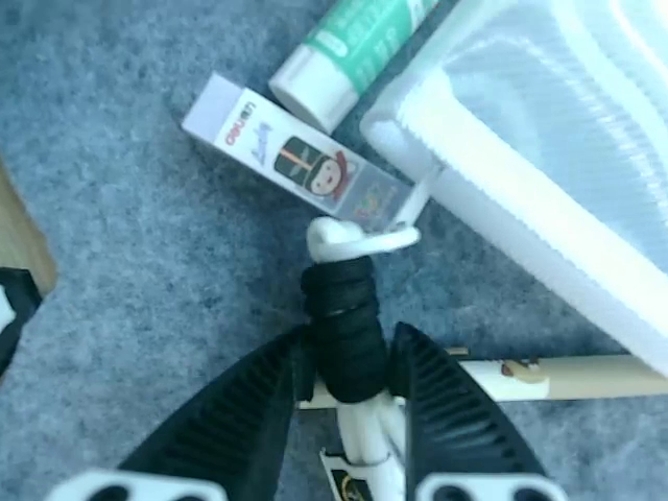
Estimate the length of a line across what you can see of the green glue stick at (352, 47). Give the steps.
True size ≈ 2.0 cm
Edge pixels: (321, 21), (381, 70)
Size in the image = sqrt((381 - 321)^2 + (70 - 21)^2) = 77 px
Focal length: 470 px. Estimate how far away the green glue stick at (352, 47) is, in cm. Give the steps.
Depth = focal length * true size / size in the image = 470 * 2.0 / 77 = 12.2 cm
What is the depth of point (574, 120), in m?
0.130
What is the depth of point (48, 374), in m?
0.126
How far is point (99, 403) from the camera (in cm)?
12.6
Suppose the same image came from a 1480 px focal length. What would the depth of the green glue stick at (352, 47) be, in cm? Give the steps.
Depth = focal length * true size / size in the image = 1480 * 2.0 / 77 = 38.4 cm
